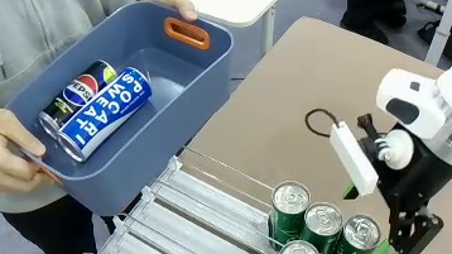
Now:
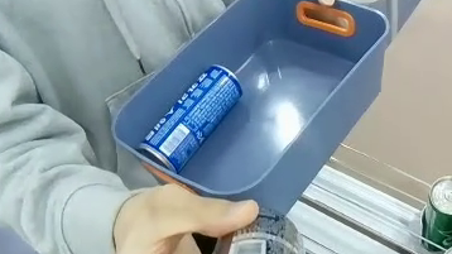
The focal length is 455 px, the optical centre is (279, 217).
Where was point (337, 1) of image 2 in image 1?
[197, 20]
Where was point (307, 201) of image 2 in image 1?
[161, 202]
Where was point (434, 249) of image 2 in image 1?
[279, 248]
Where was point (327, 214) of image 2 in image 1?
[183, 216]
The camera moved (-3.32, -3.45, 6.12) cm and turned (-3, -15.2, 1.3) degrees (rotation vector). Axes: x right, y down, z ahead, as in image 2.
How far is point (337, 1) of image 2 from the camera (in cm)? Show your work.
Same point in image 1: (197, 20)
Lens distortion: too large to triangulate
Depth by eye ≈ 48.7 cm
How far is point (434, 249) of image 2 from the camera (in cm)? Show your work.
Same point in image 1: (279, 248)
Lens distortion: too large to triangulate
Depth by eye ≈ 61.6 cm
